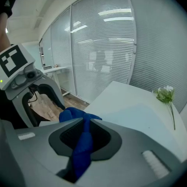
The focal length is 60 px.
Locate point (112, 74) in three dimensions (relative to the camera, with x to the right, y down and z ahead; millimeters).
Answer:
(287, -281, 790)

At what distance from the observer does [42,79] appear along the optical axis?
0.105 m

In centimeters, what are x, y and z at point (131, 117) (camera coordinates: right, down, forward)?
(14.9, 9.3, 19.1)

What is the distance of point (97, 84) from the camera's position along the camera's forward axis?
1.017m

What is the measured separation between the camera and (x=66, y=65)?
1.249 meters

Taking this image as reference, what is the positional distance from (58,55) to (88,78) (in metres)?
1.206

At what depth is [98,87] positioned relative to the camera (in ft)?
3.418

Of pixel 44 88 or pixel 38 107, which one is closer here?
pixel 44 88

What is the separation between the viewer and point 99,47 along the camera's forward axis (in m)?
0.696

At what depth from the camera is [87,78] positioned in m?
1.081

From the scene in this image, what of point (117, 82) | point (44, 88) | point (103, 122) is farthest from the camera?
point (117, 82)

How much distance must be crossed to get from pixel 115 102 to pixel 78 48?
1.170 meters

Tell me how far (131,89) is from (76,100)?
1.331 metres

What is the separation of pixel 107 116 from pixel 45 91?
0.225 m

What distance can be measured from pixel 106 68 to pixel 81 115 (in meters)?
0.834

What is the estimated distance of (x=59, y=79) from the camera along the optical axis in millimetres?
1718

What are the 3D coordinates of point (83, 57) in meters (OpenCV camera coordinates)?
(-0.171, -0.676, 0.904)

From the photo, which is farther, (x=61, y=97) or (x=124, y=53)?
(x=124, y=53)

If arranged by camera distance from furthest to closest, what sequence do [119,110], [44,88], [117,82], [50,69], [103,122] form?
[50,69]
[117,82]
[119,110]
[44,88]
[103,122]

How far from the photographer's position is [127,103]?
10.21 inches

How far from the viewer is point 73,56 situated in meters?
1.016

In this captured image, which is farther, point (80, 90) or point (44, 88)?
point (80, 90)

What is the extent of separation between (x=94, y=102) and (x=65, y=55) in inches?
58.99
